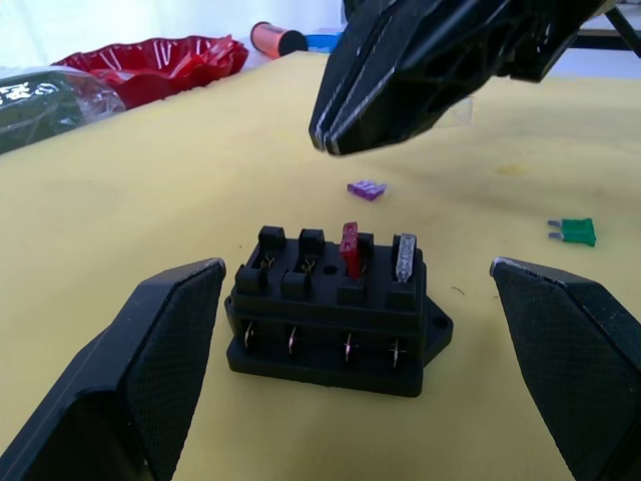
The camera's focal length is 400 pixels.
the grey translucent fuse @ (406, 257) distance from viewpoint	13 cm
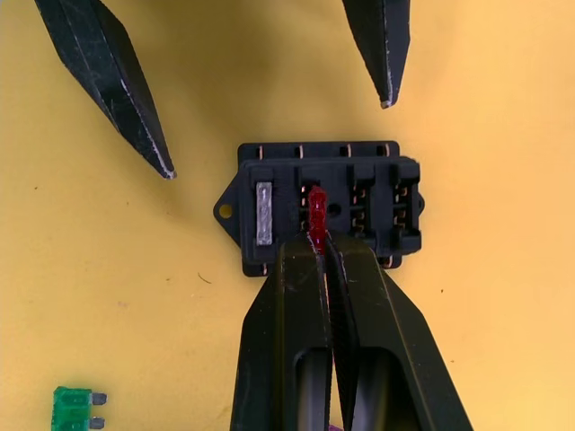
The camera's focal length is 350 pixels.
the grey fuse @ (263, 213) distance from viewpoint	12 cm
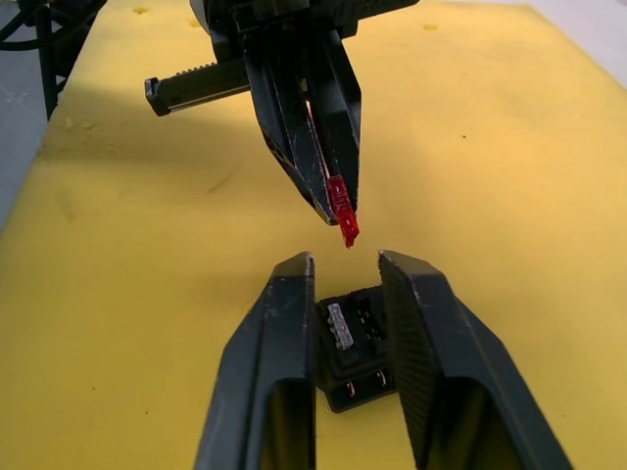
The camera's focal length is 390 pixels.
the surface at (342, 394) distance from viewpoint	17 cm
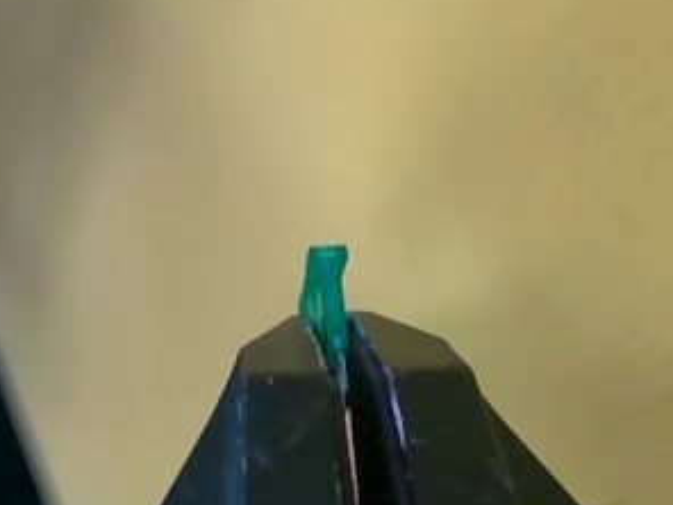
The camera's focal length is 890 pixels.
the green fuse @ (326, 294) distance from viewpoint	10 cm
